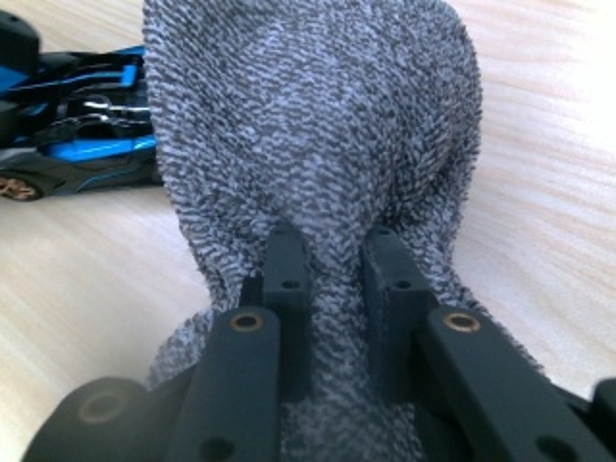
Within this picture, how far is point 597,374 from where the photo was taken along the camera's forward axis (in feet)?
0.44

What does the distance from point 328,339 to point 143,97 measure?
125mm

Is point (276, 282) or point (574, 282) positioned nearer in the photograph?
point (276, 282)

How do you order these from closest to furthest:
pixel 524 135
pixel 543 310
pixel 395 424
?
pixel 395 424 < pixel 543 310 < pixel 524 135

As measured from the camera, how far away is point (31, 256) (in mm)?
169

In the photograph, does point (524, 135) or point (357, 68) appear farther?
point (524, 135)

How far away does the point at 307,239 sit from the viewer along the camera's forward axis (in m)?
0.10

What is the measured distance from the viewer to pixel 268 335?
0.07m

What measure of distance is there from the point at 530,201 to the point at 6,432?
0.676 ft

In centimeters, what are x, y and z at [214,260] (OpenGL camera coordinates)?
(-2.2, -0.7, -9.7)

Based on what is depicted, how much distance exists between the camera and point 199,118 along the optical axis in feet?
0.32

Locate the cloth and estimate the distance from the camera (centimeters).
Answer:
(318,116), 9.5 centimeters

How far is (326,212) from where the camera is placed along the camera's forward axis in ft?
0.31

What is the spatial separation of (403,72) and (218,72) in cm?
4.4

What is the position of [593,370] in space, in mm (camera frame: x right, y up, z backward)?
(90, -44, -134)

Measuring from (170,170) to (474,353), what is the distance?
2.88 inches

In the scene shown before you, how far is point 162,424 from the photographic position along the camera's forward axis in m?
0.06

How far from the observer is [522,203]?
160mm
